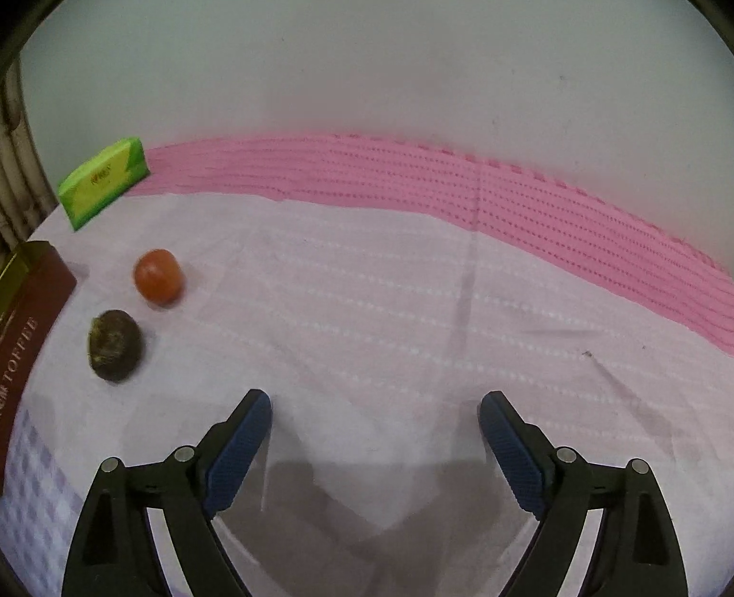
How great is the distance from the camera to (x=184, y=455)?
0.064m

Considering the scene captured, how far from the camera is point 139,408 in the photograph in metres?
0.109

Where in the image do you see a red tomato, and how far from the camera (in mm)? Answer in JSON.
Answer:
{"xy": [158, 276], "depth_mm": 138}

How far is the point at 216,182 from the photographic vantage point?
0.249 meters

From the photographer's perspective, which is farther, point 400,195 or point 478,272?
point 400,195

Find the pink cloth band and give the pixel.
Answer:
[469,180]

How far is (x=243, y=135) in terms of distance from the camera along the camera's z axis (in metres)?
0.333

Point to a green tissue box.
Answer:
[103, 180]

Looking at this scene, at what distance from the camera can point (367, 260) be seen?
17.3 centimetres

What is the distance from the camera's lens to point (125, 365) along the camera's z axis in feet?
0.382

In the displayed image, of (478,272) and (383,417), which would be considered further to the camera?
(478,272)

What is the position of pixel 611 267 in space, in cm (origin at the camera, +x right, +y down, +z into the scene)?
(20.3, -2.9, 18.1)

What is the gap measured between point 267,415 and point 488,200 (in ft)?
0.732

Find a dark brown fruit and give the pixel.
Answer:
(115, 345)

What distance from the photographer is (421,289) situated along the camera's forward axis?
157 millimetres

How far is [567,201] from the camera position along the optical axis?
234 millimetres

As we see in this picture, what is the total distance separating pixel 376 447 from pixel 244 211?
19.4 centimetres

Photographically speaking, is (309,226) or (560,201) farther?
(560,201)

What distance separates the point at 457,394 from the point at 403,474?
0.138 feet

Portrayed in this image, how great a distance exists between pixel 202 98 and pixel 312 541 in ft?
1.583

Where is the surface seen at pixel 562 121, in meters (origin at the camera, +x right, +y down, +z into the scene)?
(0.199, -0.186, 0.212)
